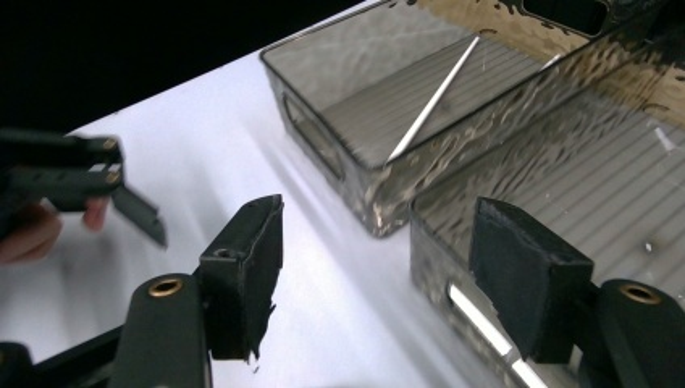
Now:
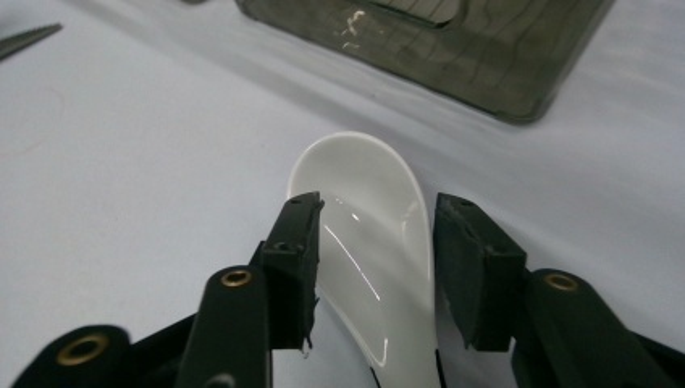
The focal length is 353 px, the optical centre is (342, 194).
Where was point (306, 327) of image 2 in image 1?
on the gripper
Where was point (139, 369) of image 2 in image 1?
on the gripper
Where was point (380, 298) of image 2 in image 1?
out of view
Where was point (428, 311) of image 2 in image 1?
out of view
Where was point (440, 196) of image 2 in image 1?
on the gripper
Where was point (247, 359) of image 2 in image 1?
on the gripper
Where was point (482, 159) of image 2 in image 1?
out of view
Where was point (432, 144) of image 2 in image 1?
out of view
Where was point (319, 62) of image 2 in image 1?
out of view
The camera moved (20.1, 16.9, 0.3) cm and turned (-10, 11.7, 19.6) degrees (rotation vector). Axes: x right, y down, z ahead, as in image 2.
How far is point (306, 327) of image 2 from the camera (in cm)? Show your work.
In image 1: it moves with the camera, so can't triangulate
Depth ≈ 7.2 cm
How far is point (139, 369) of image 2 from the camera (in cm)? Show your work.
In image 1: it moves with the camera, so can't triangulate
Depth ≈ 5.7 cm
